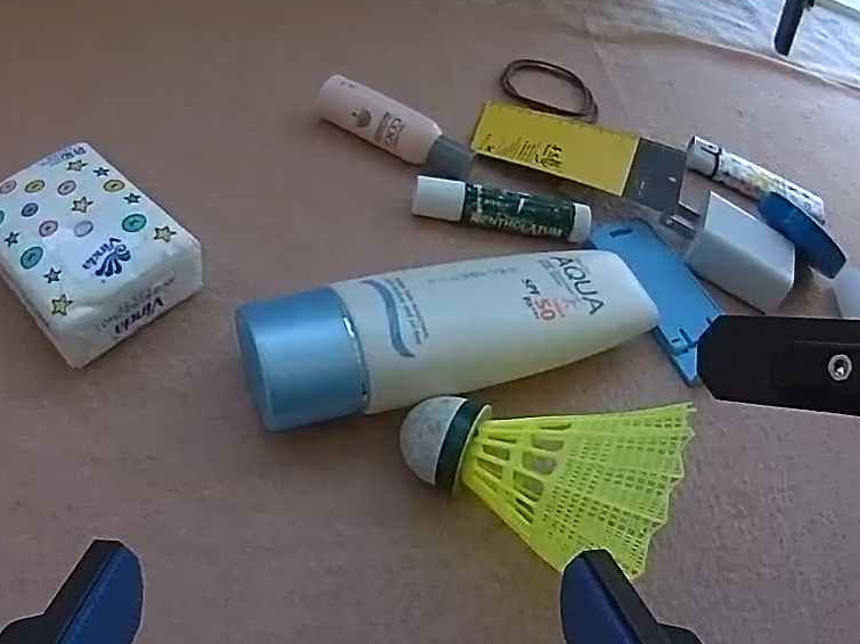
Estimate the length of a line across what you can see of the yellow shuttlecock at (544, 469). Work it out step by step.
True size: about 3.9 cm
Opposite edges: (542, 557), (546, 416)
Size in the image = sqrt((546 - 542)^2 + (557 - 416)^2) = 141 px
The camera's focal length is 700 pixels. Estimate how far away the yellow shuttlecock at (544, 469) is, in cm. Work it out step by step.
Depth = focal length * true size / size in the image = 700 * 3.9 / 141 = 19.4 cm
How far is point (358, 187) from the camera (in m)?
0.274
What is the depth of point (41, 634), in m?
0.082
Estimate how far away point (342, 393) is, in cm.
19.4
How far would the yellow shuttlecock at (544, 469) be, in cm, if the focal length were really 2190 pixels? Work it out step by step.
Depth = focal length * true size / size in the image = 2190 * 3.9 / 141 = 60.6 cm
